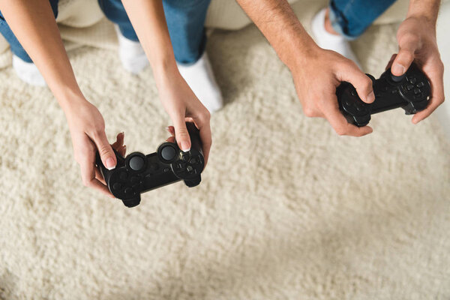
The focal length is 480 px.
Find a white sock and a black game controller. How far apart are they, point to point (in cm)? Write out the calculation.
White sock: pixel (202, 82), depth ≈ 103.6 cm
Black game controller: pixel (154, 169), depth ≈ 73.0 cm
Gap across the image ≈ 18.2 cm
Depth gap = 103.6 − 73.0 = 30.6 cm
Total distance = √(gap across the image² + depth gap²) = √(18.2² + 30.6²) = 35.6 cm
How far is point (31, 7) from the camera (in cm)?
70.0
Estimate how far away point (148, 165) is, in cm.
72.9
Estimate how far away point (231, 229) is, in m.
1.020
